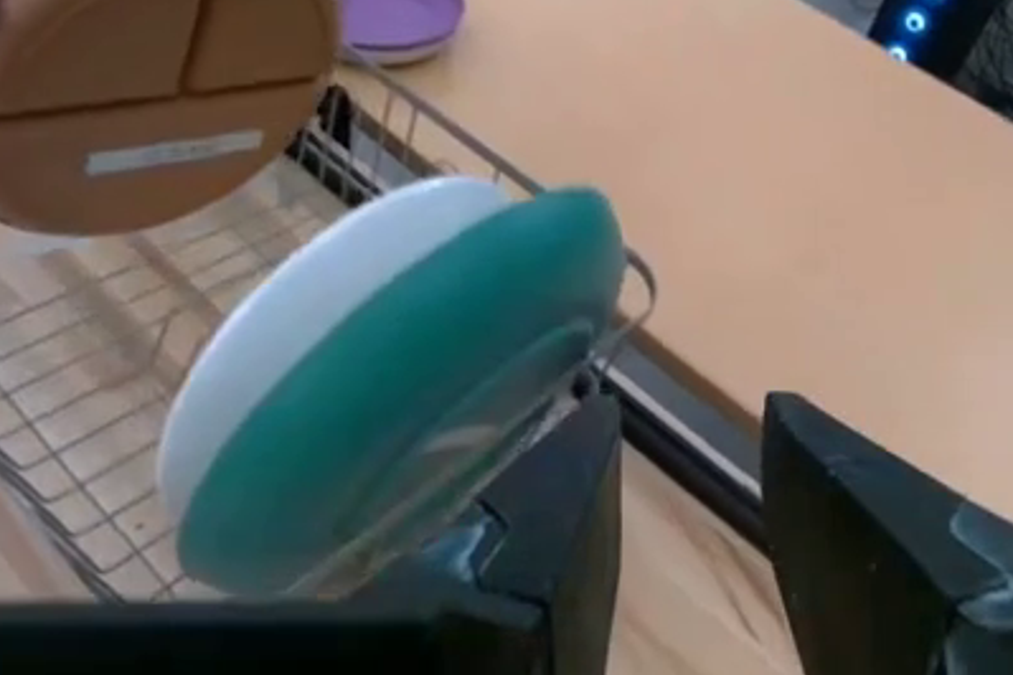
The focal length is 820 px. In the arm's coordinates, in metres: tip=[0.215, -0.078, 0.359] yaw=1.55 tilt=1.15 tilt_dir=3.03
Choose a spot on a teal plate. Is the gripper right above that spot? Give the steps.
Teal plate: at (387, 427)
Spot straight below the gripper: below the picture
Gap right in the picture ≈ -0.061 m
Gap up in the picture ≈ 0.109 m
Picture right, in the arm's axes = (cos(yaw), sin(yaw)) = (cos(1.55), sin(1.55)) = (0.021, 1.000)
Picture up, in the arm's axes = (-sin(yaw), cos(yaw)) = (-1.000, 0.021)
Move = gap right × picture right + gap up × picture up = -0.061 × (0.021, 1.000) + 0.109 × (-1.000, 0.021) = (-0.110, -0.059) m
Target = tip + move = (0.215, -0.078) + (-0.110, -0.059) = (0.105, -0.137) m
Length of the move = √((-0.110)² + (-0.059)²) = 0.125 m
Lined up (within 0.02 m)? 0.125 ≥ 0.02, so no
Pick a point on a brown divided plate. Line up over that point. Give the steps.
Brown divided plate: at (100, 112)
Spot straight below the gripper: below the picture
Gap right in the picture ≈ -0.201 m
Gap up in the picture ≈ 0.224 m
Picture right, in the arm's axes = (cos(yaw), sin(yaw)) = (cos(1.55), sin(1.55)) = (0.021, 1.000)
Picture up, in the arm's axes = (-sin(yaw), cos(yaw)) = (-1.000, 0.021)
Move = gap right × picture right + gap up × picture up = -0.201 × (0.021, 1.000) + 0.224 × (-1.000, 0.021) = (-0.228, -0.196) m
Target = tip + move = (0.215, -0.078) + (-0.228, -0.196) = (-0.013, -0.274) m
Length of the move = √((-0.228)² + (-0.196)²) = 0.301 m
Lined up before moving (within 0.02 m)? 0.301 ≥ 0.02, so no
